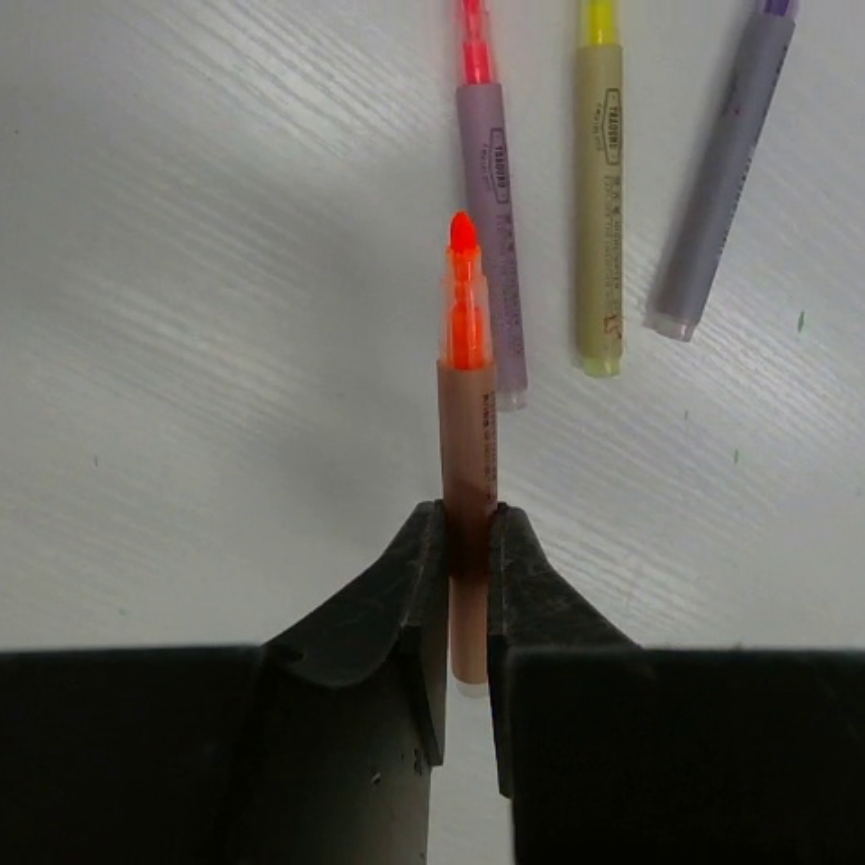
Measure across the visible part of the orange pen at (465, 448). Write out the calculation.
Actual size ≈ 1.0 cm
Edges: (440, 448), (496, 448)
Size in the image = 496 − 440 = 56 px
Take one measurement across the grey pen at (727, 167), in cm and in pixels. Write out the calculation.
Actual size ≈ 1.1 cm
Edges: (703, 159), (746, 173)
Size in the image = √((746 − 703)² + (173 − 159)²) = 45 px
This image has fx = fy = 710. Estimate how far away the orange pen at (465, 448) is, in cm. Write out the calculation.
Depth = focal length × actual size / size in the image = 710 × 1.0 / 56 = 12.7 cm
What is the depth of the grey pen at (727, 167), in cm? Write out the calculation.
Depth = focal length × actual size / size in the image = 710 × 1.1 / 45 = 17.4 cm
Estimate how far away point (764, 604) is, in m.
0.232
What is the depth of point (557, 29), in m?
0.167
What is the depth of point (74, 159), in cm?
16.2
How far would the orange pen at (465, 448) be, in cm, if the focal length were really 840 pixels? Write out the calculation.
Depth = focal length × actual size / size in the image = 840 × 1.0 / 56 = 15.0 cm
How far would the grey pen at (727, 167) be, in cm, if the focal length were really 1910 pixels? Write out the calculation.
Depth = focal length × actual size / size in the image = 1910 × 1.1 / 45 = 46.7 cm
